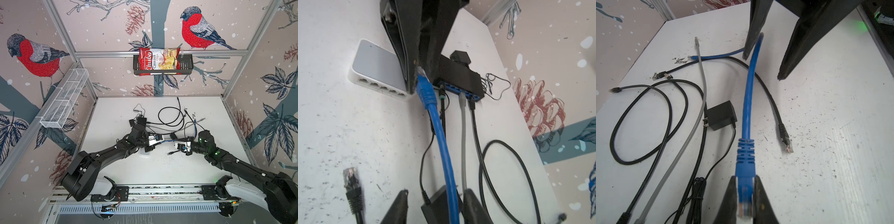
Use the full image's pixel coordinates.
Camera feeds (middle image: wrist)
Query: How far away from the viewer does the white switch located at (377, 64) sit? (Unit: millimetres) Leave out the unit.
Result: 237
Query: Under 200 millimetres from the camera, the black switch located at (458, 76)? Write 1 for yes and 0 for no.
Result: 0
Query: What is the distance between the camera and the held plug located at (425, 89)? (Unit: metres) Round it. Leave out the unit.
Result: 0.13
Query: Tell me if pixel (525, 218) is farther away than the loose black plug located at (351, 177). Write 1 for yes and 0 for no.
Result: 1
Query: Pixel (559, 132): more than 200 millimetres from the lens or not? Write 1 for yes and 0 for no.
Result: 1
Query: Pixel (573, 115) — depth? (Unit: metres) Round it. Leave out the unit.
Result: 0.52
